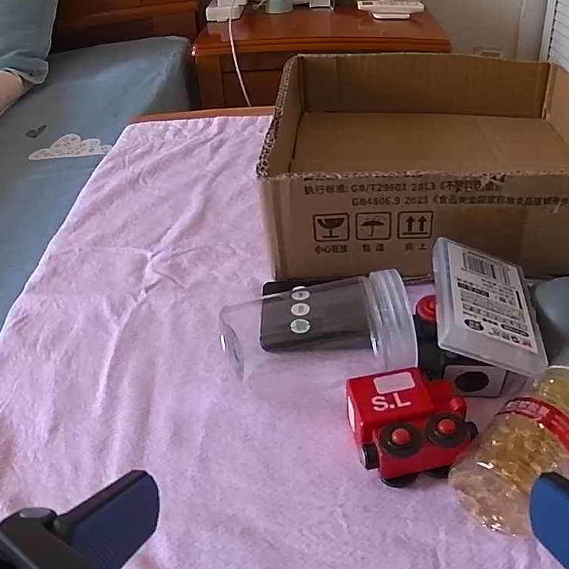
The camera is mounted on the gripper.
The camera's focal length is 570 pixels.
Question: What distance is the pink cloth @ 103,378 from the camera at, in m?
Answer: 0.303 m

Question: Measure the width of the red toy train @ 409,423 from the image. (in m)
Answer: 0.050 m

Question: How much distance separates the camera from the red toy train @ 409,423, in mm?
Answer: 249 mm

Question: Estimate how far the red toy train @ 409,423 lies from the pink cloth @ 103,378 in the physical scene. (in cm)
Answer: 17.4 cm

